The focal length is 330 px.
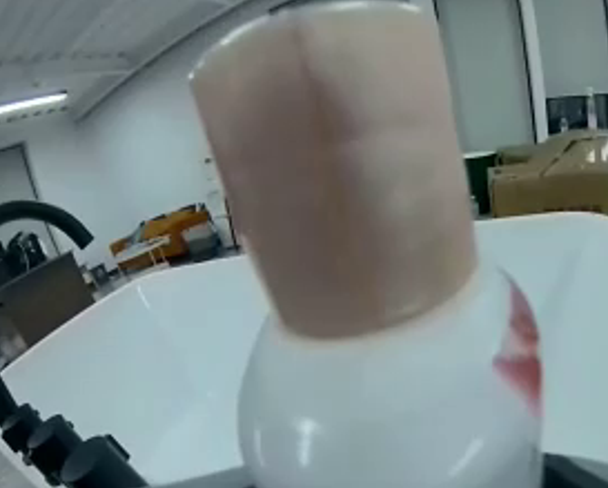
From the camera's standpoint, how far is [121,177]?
5678 millimetres

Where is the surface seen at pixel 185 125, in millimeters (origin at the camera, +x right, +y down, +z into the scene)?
(-1649, -1594, 4768)

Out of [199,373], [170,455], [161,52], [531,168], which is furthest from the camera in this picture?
[161,52]

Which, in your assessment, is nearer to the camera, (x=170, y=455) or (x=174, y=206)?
(x=170, y=455)

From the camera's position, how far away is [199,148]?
4777mm

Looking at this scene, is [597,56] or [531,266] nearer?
[531,266]

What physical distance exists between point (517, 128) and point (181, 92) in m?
4.231

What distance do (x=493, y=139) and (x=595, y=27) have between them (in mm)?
1588

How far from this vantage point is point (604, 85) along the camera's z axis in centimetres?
232.5

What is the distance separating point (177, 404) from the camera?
1140 mm

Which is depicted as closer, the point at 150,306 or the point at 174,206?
the point at 150,306

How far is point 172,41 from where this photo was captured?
426.3 centimetres

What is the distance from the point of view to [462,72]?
3060 millimetres

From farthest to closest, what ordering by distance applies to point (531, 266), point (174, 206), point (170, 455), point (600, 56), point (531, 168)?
point (174, 206)
point (600, 56)
point (531, 168)
point (170, 455)
point (531, 266)

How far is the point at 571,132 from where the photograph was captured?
1.667 m

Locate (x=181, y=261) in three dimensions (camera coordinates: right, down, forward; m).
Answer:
(-1.674, 0.218, 4.795)

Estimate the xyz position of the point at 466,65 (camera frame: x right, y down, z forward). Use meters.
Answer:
(1.514, -1.893, 3.015)

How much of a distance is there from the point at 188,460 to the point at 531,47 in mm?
3910

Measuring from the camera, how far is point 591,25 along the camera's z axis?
2.237 meters

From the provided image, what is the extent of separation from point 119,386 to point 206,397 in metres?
0.295

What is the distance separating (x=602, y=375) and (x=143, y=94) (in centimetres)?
590.3

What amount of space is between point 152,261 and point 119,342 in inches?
143.67

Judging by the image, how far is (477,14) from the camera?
110.46 inches
